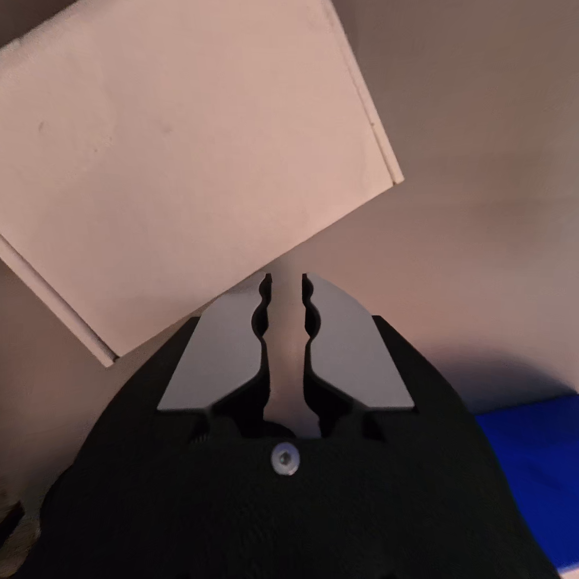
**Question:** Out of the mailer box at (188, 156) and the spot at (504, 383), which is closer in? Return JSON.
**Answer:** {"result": "mailer box at (188, 156)"}

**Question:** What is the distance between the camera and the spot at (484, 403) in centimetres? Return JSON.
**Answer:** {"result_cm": 22.5}

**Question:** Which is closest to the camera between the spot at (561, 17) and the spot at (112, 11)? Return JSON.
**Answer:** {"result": "spot at (112, 11)"}

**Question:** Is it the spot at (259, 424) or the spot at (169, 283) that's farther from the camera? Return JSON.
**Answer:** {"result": "spot at (259, 424)"}

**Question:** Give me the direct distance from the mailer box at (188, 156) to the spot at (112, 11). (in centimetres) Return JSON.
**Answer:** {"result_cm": 4.6}

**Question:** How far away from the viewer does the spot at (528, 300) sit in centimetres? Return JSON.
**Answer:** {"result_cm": 20.6}

